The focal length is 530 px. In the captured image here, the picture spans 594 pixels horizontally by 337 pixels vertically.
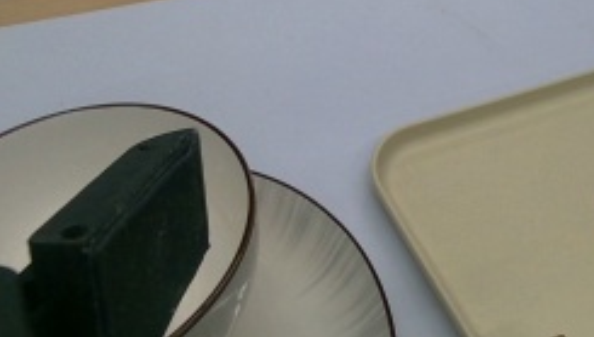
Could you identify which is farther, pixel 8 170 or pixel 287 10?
pixel 287 10

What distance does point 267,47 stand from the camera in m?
0.360

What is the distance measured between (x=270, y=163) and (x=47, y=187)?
4.32 inches

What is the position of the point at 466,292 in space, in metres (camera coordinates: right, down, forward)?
(0.073, 0.053, 0.224)

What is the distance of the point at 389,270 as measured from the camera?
0.237 metres

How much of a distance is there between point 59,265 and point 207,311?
3.40 inches

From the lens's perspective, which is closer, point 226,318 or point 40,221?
point 226,318

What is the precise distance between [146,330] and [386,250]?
0.175m

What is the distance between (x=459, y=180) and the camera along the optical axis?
0.874 ft

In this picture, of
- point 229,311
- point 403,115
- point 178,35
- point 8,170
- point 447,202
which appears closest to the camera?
point 229,311

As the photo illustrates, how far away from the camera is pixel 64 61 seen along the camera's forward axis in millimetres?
359

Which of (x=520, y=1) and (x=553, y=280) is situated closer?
(x=553, y=280)

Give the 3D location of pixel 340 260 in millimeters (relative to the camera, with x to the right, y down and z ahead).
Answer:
(18, 37, 216)

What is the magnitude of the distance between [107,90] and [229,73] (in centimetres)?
7.4

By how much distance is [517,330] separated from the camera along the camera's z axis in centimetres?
21.1

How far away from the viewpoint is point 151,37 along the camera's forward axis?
37.5cm

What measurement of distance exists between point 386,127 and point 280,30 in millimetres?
125

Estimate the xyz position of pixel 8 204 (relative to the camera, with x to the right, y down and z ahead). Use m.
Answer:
(-0.103, 0.013, 0.204)

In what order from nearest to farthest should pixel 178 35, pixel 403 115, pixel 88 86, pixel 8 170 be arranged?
pixel 8 170 → pixel 403 115 → pixel 88 86 → pixel 178 35

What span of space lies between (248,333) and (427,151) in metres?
0.134

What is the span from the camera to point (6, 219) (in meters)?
0.203

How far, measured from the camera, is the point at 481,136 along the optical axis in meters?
0.287

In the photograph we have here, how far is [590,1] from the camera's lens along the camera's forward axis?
38.7cm
